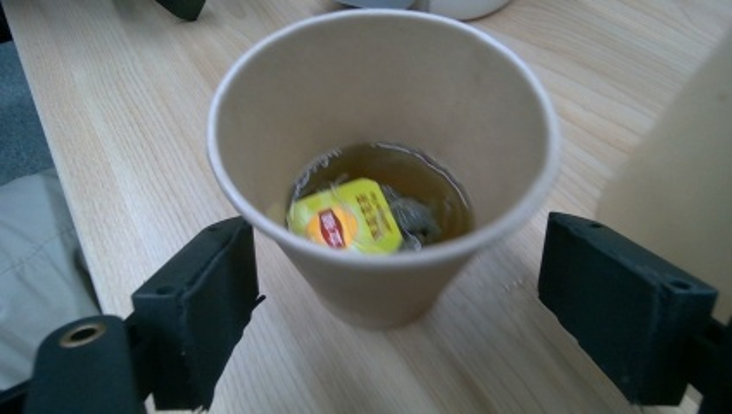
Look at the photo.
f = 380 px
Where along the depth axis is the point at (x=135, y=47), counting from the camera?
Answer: 228 mm.
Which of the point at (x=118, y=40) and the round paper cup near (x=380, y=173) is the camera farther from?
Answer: The point at (x=118, y=40).
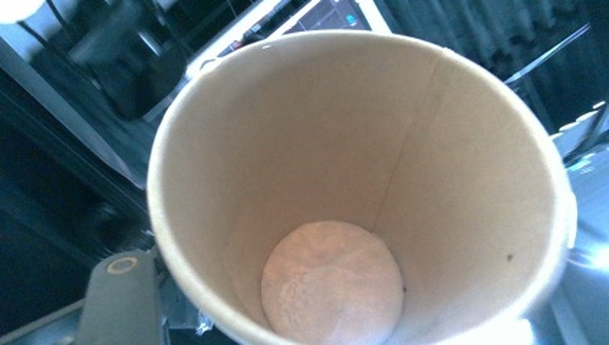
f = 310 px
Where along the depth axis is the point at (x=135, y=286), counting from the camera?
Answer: 60 mm.
